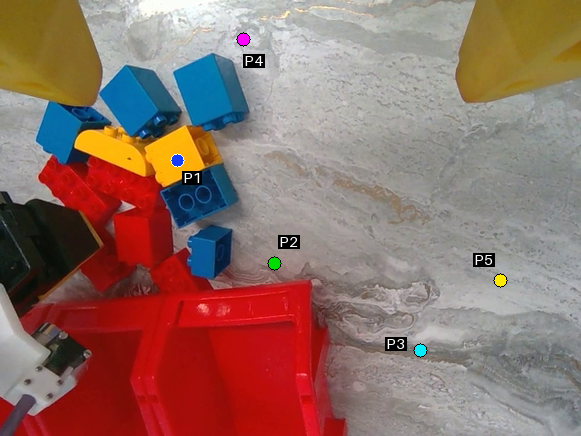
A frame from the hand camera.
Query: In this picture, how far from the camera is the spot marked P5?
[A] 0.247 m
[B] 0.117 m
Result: A
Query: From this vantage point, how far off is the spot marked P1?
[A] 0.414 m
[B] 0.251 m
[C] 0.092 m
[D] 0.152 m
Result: B
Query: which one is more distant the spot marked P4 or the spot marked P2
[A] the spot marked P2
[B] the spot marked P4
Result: A
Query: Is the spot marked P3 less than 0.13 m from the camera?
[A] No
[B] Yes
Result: A
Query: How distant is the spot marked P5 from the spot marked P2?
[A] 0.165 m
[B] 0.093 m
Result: A
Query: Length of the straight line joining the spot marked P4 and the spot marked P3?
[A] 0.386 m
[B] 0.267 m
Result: B
